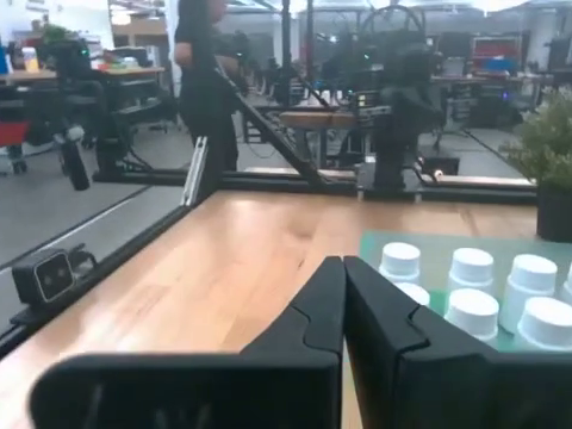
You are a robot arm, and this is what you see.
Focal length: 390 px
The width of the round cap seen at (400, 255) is 3.6cm.
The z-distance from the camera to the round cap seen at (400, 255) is 37.2cm.
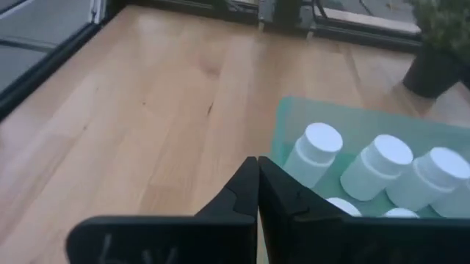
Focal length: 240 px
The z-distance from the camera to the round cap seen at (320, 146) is 21.3cm.
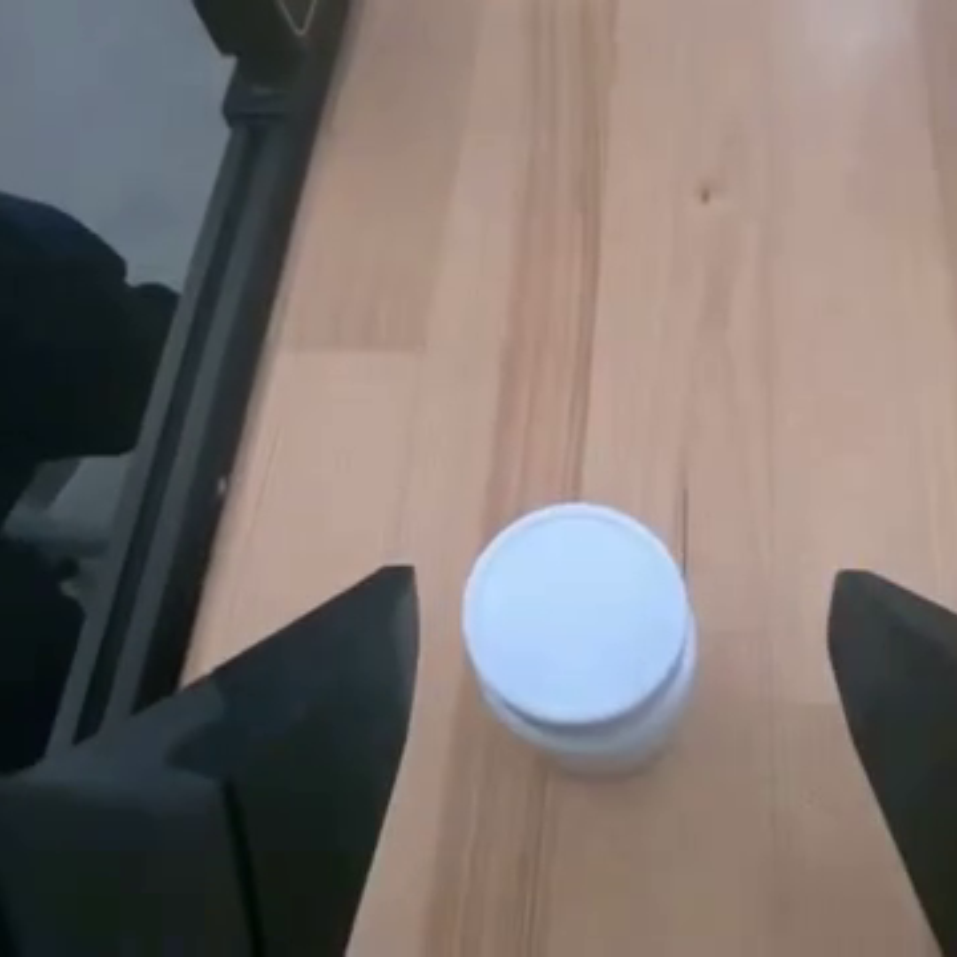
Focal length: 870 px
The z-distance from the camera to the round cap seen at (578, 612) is 13.4cm.
